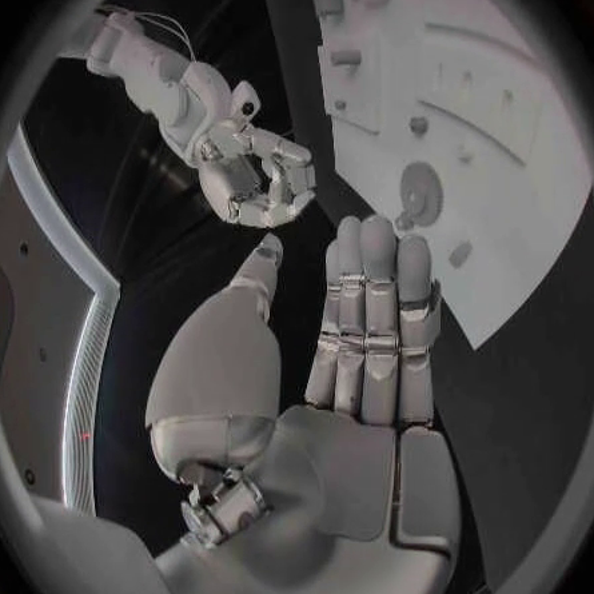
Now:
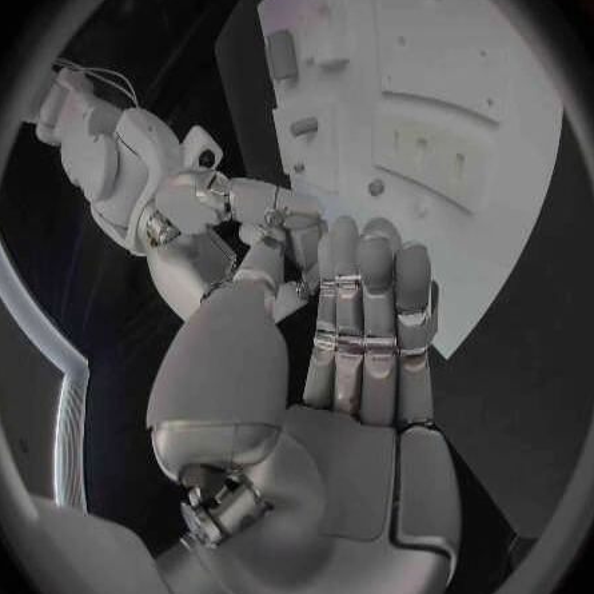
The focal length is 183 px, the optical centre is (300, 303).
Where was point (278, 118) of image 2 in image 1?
[322, 55]
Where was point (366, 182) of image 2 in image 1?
[409, 119]
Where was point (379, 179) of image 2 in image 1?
[423, 117]
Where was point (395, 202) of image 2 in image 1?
[439, 143]
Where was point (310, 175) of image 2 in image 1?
[351, 114]
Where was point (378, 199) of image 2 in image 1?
[421, 140]
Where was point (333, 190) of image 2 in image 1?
[373, 128]
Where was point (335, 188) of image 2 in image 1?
[376, 127]
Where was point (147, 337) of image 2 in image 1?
[179, 269]
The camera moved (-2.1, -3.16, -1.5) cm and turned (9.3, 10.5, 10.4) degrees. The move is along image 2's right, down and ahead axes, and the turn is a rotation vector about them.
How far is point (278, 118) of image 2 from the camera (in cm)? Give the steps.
In image 1: (322, 55)
Lens distortion: too large to triangulate
Depth: about 24.7 cm
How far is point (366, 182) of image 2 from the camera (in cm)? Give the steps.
In image 1: (409, 119)
Lens distortion: too large to triangulate
Depth: about 19.8 cm
